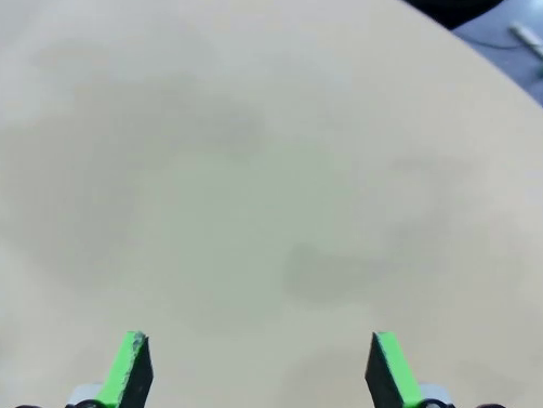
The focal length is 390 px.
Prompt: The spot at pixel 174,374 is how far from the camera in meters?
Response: approximately 0.298 m

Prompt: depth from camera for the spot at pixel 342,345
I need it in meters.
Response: approximately 0.307 m

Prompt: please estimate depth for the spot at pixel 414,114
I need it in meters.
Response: approximately 0.341 m

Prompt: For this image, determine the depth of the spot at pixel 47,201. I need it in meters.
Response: approximately 0.314 m

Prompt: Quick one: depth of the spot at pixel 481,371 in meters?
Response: approximately 0.306 m

